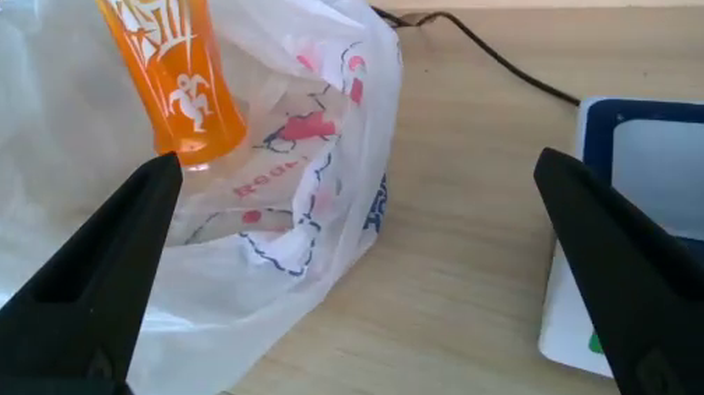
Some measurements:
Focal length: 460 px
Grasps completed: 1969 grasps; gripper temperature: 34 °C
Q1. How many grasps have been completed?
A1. 1969 grasps have been completed.

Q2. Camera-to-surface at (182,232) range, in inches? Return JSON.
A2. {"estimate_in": 11.1}

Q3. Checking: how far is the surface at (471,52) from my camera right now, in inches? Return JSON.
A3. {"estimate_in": 17.1}

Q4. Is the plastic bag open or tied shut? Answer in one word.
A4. Open

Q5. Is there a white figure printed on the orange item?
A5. Yes, a white figure is printed on the orange item.

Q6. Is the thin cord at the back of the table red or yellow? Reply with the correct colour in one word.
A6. Black

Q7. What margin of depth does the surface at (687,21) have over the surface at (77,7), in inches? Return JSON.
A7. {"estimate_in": 4.5}

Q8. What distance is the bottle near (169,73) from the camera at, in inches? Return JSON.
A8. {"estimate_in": 11.4}

